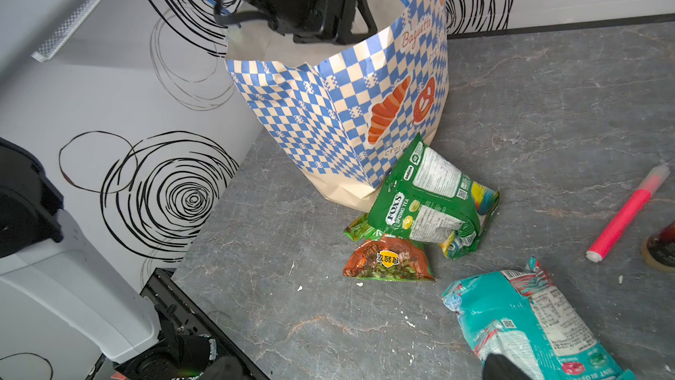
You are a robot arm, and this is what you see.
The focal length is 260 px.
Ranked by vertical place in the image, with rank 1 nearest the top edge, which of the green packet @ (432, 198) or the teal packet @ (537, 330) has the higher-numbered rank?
the teal packet
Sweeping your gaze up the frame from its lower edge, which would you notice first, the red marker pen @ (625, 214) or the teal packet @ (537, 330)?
the teal packet
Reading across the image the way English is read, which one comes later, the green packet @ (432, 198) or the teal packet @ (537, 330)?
the teal packet
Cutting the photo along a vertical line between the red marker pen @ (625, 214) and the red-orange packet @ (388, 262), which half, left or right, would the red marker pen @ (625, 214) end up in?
right
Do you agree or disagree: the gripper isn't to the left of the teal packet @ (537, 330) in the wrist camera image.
disagree
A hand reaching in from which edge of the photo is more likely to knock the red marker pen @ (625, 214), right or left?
right
